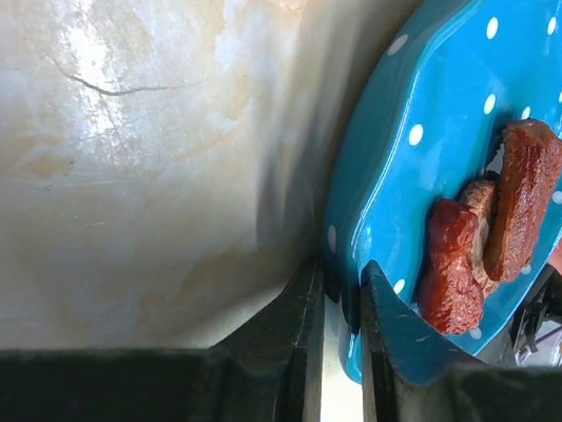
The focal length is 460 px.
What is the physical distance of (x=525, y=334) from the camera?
1.516ft

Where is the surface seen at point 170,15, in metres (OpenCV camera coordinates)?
(-0.021, -0.038, 0.092)

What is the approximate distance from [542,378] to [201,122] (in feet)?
0.29

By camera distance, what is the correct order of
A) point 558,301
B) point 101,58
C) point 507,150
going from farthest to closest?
point 558,301 > point 507,150 > point 101,58

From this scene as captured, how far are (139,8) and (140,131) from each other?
2.3 cm

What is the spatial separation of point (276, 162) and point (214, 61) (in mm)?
34

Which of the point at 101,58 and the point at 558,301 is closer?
the point at 101,58

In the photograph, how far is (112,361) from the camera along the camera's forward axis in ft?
0.12

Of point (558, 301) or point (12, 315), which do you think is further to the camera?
point (558, 301)

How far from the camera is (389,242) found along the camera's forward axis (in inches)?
6.08

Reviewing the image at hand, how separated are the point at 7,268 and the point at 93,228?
0.051 ft

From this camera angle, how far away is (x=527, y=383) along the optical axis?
1.18 inches

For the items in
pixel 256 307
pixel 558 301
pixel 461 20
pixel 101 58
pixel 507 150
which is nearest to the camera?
pixel 101 58

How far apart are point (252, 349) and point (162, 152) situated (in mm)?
47

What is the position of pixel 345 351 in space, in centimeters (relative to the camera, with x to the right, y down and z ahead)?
(2.1, 4.5, 14.5)

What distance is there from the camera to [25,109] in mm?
81

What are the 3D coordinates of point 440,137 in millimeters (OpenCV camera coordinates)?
(55, -25, 151)

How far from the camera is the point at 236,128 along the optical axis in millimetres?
113

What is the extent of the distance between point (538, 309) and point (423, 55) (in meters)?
0.44

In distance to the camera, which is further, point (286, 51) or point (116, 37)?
point (286, 51)

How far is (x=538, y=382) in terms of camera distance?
30 millimetres

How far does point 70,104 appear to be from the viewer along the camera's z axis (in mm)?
85

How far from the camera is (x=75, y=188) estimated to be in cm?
9.1
